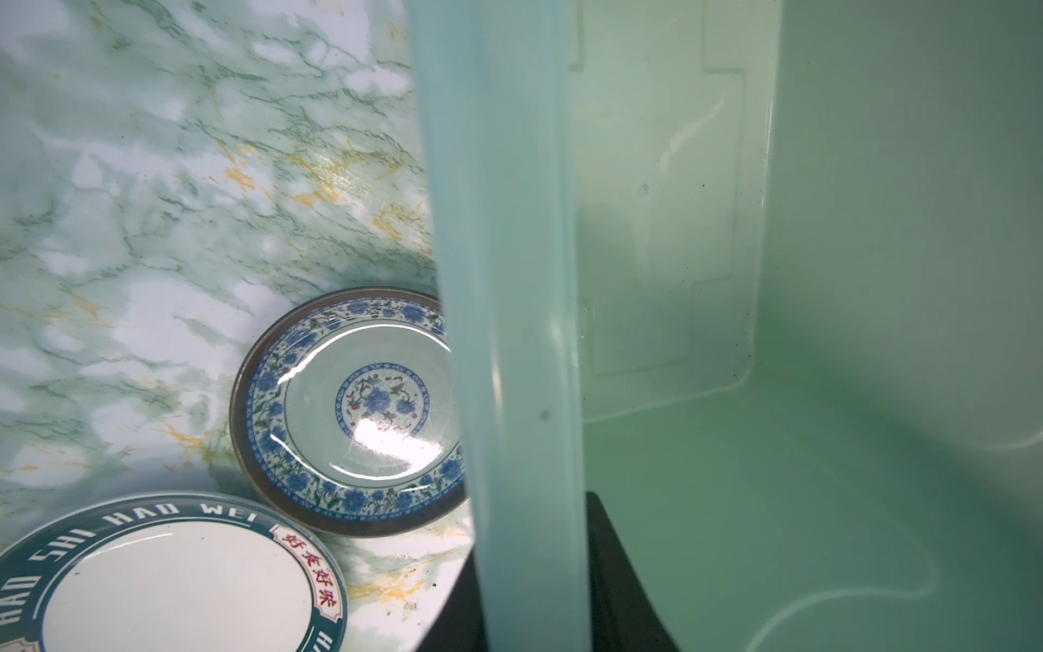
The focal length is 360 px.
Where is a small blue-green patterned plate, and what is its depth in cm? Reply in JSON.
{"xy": [345, 419], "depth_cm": 22.6}
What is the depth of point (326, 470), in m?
0.23
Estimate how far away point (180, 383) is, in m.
0.20
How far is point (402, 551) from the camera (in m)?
0.26
